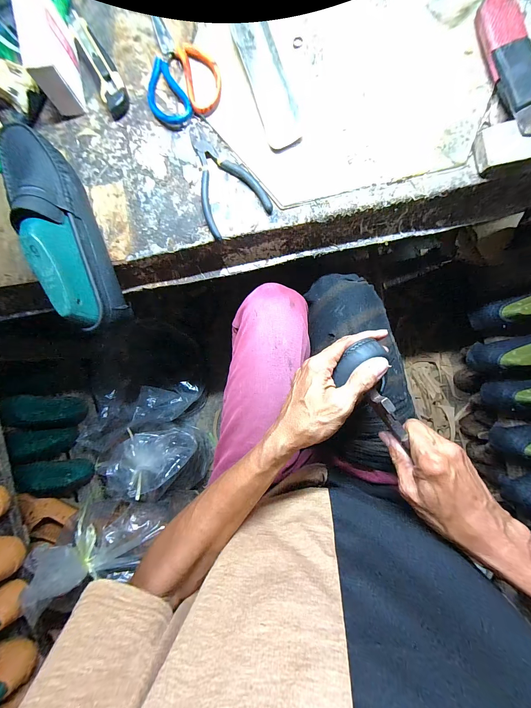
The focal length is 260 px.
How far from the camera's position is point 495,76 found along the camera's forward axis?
1.116 feet

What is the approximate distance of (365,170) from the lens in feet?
1.180

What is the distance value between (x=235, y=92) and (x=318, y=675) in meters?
0.614

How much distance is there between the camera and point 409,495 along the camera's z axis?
0.954 ft

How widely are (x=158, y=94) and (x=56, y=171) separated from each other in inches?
7.36

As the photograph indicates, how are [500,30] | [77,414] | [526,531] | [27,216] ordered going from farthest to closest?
[77,414] > [500,30] > [27,216] > [526,531]

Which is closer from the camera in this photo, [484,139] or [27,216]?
[27,216]

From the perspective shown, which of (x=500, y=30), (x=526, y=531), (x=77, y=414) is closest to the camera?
(x=526, y=531)

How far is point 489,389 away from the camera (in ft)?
2.181

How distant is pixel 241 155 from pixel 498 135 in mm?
325

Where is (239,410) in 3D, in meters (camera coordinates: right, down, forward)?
(-0.043, 0.089, 0.415)

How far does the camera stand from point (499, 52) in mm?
331

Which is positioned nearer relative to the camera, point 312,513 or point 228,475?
point 228,475

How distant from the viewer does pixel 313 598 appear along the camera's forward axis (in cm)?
22.8

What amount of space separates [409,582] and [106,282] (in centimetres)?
48.4

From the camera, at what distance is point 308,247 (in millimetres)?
424

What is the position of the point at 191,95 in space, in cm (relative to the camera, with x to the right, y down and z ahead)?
(-10.5, -36.2, 37.0)

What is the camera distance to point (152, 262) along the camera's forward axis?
406 mm

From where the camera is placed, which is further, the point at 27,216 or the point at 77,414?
the point at 77,414

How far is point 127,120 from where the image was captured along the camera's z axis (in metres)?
0.384

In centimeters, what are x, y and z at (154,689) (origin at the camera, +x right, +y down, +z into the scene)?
(-8.0, 24.2, 18.4)

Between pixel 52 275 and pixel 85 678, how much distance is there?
37.5cm

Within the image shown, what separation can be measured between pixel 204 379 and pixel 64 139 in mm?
734
